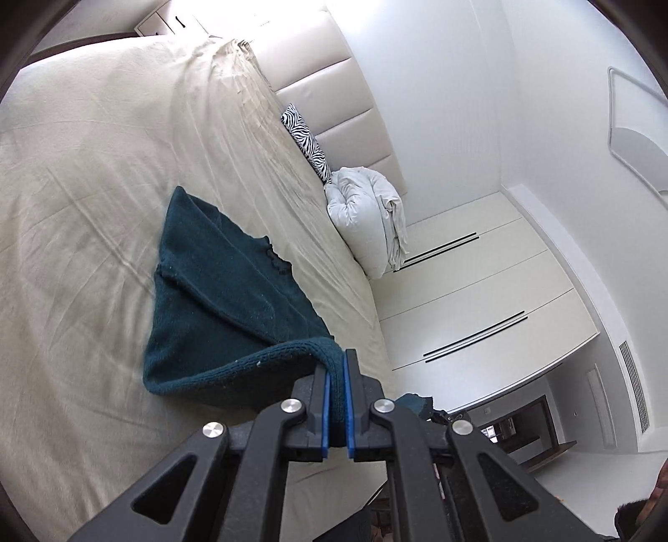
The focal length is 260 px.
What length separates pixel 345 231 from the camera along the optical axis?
54.39 inches

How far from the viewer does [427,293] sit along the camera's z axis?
2.249m

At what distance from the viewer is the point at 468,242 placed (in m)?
2.319

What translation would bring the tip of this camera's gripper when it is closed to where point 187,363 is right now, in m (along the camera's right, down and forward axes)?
(-0.146, 0.040, 0.088)

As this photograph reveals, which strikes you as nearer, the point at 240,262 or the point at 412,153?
the point at 240,262

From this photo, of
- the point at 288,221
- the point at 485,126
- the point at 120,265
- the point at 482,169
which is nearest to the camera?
the point at 120,265

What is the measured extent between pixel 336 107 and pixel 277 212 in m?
1.390

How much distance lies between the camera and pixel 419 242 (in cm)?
256.6

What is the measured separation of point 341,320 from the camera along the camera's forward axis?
0.822m

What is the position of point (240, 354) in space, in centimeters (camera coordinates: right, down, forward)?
(-12.1, 8.5, 30.7)

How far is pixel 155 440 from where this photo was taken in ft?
0.487

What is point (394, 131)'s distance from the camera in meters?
1.799

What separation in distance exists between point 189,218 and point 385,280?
2330mm

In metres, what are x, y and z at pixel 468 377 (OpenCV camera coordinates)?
(1.054, 0.692, 1.716)

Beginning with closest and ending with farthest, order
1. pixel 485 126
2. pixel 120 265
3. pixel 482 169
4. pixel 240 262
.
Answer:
1. pixel 120 265
2. pixel 240 262
3. pixel 485 126
4. pixel 482 169

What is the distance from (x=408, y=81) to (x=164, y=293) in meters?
2.170

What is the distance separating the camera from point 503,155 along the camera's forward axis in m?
2.020

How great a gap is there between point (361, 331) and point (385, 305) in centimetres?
139.6

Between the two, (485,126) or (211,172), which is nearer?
(211,172)

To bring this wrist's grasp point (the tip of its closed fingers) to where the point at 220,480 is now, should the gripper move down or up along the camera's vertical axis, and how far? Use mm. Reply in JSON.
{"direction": "down", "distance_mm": 19}

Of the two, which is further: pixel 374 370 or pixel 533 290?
pixel 533 290

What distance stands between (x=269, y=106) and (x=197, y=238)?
1257mm

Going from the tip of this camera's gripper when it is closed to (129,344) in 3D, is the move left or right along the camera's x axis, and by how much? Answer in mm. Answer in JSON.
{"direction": "left", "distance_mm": 176}

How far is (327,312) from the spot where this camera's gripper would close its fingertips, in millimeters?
603

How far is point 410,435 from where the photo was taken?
61 mm

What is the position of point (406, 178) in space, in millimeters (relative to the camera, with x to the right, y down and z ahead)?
(691, -1052, 2204)

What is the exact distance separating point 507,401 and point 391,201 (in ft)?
10.088
